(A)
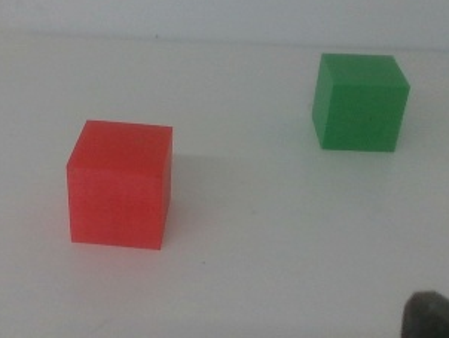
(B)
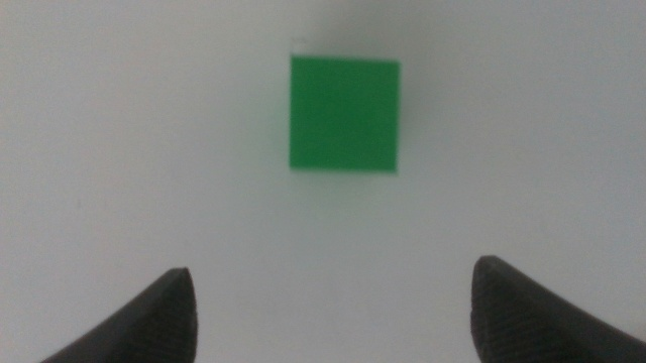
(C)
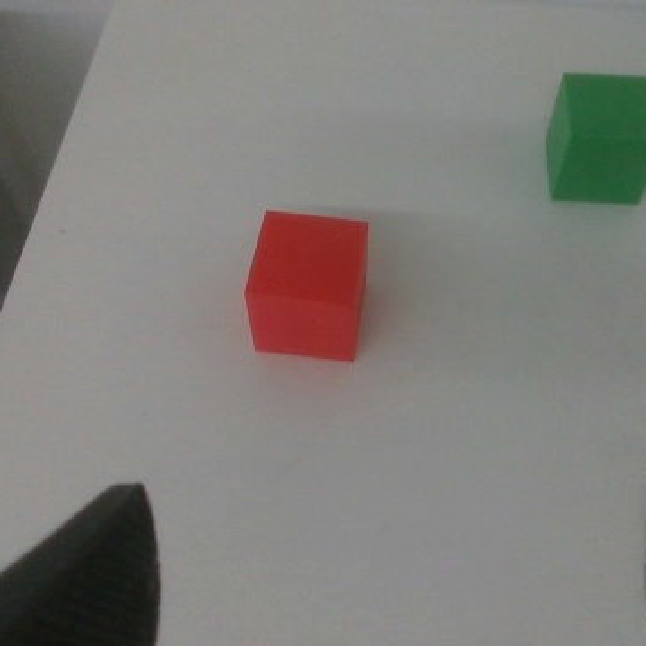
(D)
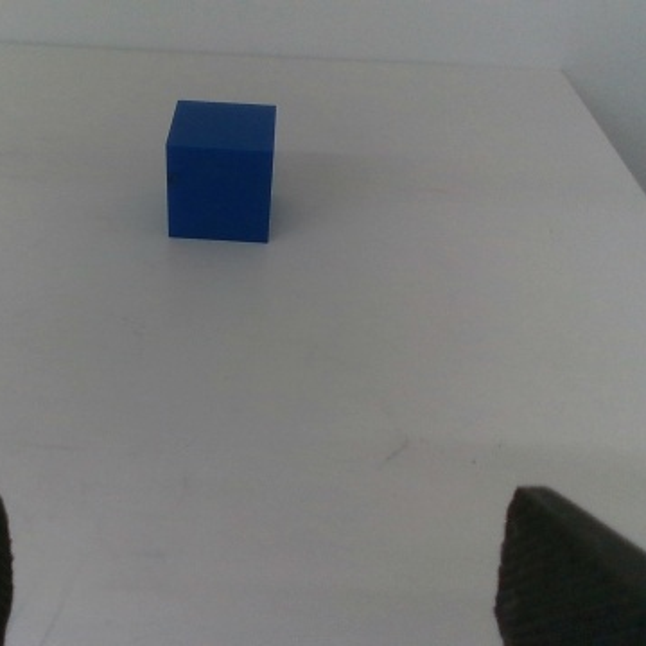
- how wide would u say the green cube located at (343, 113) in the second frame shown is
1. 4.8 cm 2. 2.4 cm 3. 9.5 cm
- 1
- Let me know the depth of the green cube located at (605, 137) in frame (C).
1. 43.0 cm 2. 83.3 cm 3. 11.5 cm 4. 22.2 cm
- 1
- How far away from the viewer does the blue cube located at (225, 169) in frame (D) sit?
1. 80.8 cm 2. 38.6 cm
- 2
